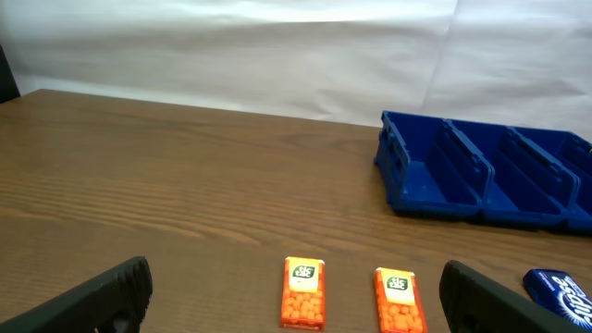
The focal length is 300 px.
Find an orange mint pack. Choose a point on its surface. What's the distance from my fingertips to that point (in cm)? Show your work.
Where the fingertips would meet: pixel (290, 278), depth ≈ 9.6 cm
Orange mint pack: pixel (401, 318), depth ≈ 24.9 cm
Forward = object depth - fingertip depth = 24.9 - 9.6 = 15.3 cm
Right of the fingertips ≈ 9.4 cm
Down from the fingertips ≈ 9.1 cm
Total distance = √(forward² + right² + down²) = √(15.3² + 9.4² + 9.1²) = 20.1 cm
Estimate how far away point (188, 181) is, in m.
0.402
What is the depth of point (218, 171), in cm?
43.1
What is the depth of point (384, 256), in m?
0.321
